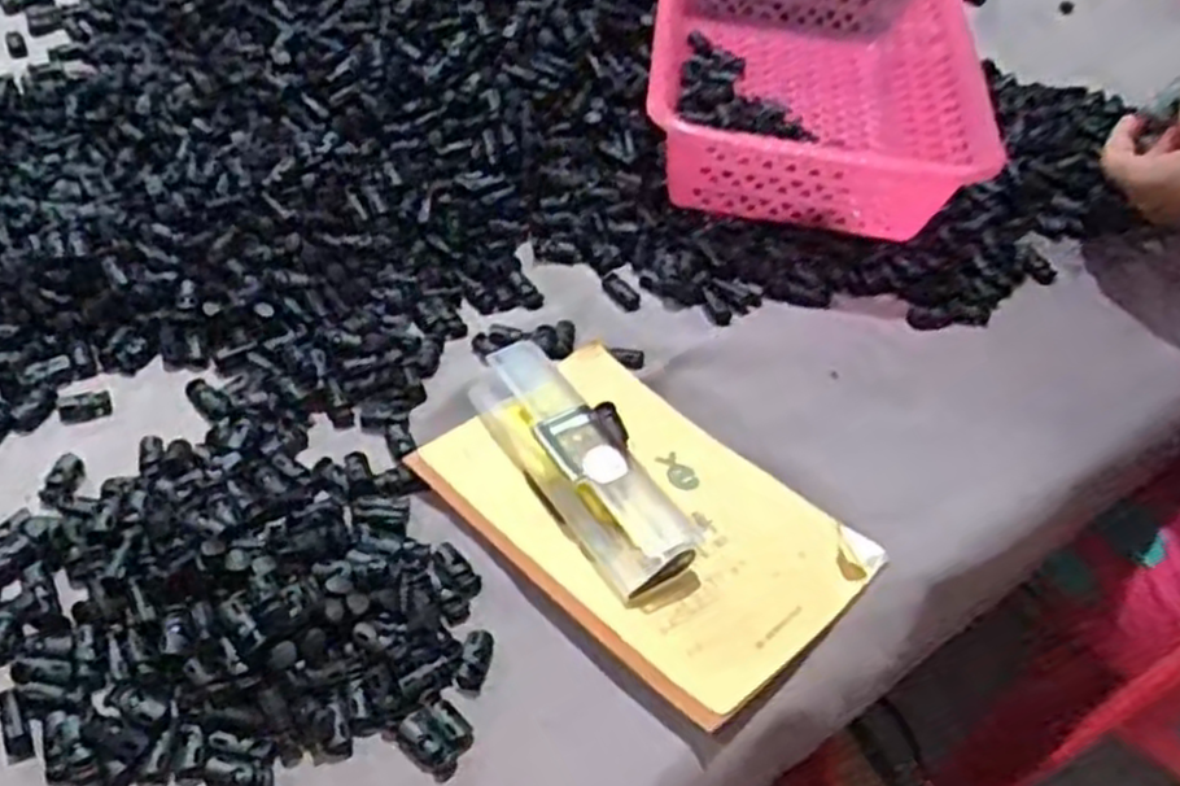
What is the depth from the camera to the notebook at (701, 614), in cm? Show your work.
Edge pixels: (469, 419), (769, 685)
True size across the line of sight: about 21.0 cm
Size in pixels = sqrt((769 - 469)^2 + (685 - 419)^2) = 401 px
Focal length: about 990 px
Distance from the camera = focal length * true size / size in pixels = 990 * 21.0 / 401 = 51.8 cm
